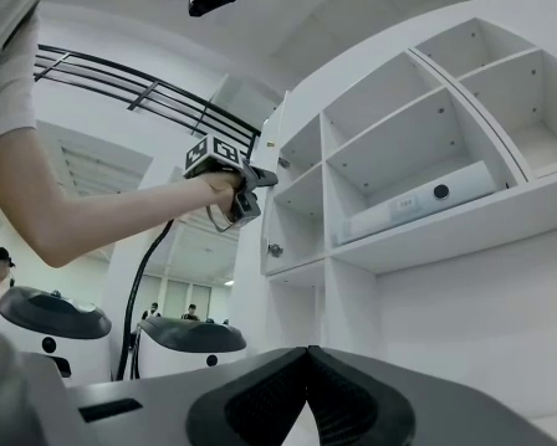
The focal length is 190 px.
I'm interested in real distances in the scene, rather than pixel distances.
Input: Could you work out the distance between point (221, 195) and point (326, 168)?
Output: 359 millimetres
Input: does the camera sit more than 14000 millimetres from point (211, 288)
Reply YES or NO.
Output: NO
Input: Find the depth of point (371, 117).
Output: 704 millimetres
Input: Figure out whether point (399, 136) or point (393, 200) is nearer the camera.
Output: Point (393, 200)
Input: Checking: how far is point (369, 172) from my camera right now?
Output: 581 millimetres
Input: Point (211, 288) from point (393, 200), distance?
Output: 6373 millimetres
